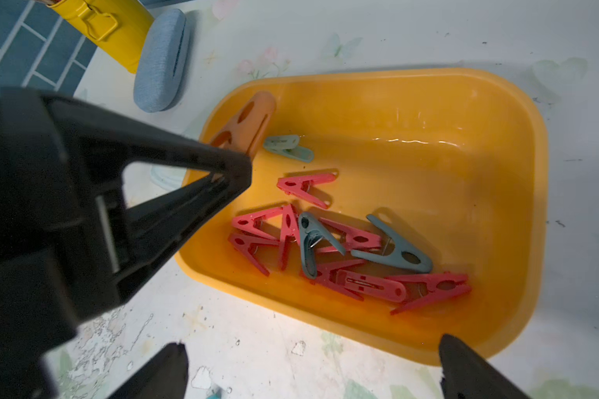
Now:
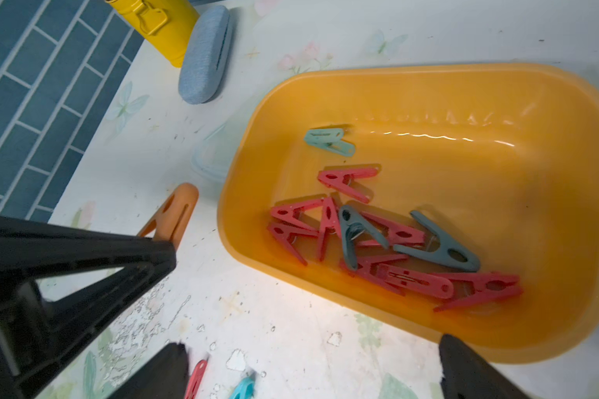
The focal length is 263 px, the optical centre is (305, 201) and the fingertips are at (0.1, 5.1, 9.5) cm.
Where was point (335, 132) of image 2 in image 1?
[292, 138]
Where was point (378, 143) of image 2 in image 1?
[335, 148]
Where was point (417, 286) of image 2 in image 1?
[373, 291]
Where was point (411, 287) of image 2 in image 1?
[368, 292]
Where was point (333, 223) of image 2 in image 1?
[293, 231]
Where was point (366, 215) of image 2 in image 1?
[325, 222]
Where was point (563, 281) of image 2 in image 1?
[502, 278]
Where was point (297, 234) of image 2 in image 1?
[258, 243]
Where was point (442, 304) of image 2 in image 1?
[398, 306]
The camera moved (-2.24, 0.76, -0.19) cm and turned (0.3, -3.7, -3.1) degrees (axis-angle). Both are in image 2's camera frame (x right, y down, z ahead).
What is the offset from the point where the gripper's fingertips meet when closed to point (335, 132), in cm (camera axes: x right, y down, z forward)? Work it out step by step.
In image 1: (292, 138)
Lens distortion: small
Corrected for the turn = (292, 138) rotated by (-0.3, 3.7, 3.1) degrees = (312, 139)
Shift in x = 312 - 335 = -23 px
Pixels from centre = 312 - 305 = 7 px
Depth = (focal length × move right - pixels from centre × move ahead) / shift = (263 × (-2.24) - 7 × (-0.19)) / (-23) = (-589.12 - (-1.33)) / (-23) = -587.79 / (-23) = 25.6 cm
Right of the camera ≈ 3.0 cm
Down from the camera ≈ -6.3 cm
From the fingertips = (right, down, depth) - fingertips = (3.0, -6.3, 25.6) - (0.1, 5.1, 9.5) = (2.9, -11.4, 16.1) cm
Between the fingers? no
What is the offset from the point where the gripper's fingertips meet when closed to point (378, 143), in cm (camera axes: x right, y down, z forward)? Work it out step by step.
In image 1: (335, 148)
Lens distortion: small
Corrected for the turn = (335, 148) rotated by (-0.3, 3.7, 3.1) degrees = (355, 151)
Shift in x = 355 - 378 = -23 px
Pixels from centre = 355 - 305 = 50 px
Depth = (focal length × move right - pixels from centre × move ahead) / shift = (263 × (-2.24) - 50 × (-0.19)) / (-23) = (-589.12 - (-9.5)) / (-23) = -579.62 / (-23) = 25.2 cm
Right of the camera ≈ 7.1 cm
Down from the camera ≈ -5.1 cm
From the fingertips = (right, down, depth) - fingertips = (7.1, -5.1, 25.2) - (0.1, 5.1, 9.5) = (7.0, -10.2, 15.7) cm
Between the fingers? no
